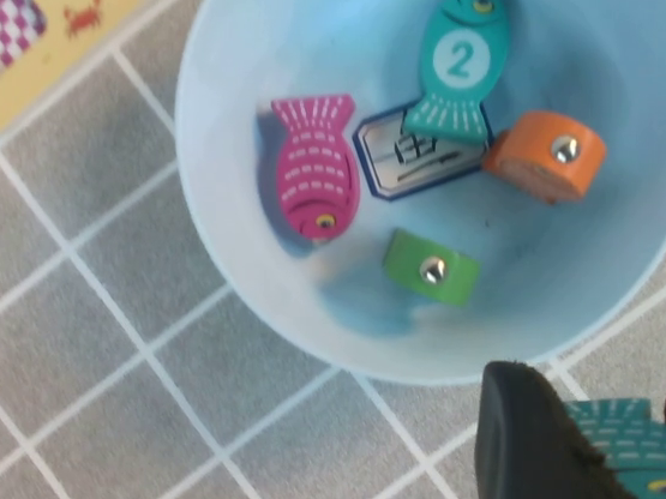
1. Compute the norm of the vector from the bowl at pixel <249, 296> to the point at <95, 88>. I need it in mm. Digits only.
98
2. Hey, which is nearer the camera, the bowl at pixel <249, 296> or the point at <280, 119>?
bowl at pixel <249, 296>
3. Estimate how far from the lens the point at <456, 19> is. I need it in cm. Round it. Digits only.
20
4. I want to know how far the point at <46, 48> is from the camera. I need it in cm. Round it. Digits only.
22
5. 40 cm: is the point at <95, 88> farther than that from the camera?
no
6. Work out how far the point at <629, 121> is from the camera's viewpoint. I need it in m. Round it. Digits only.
0.19
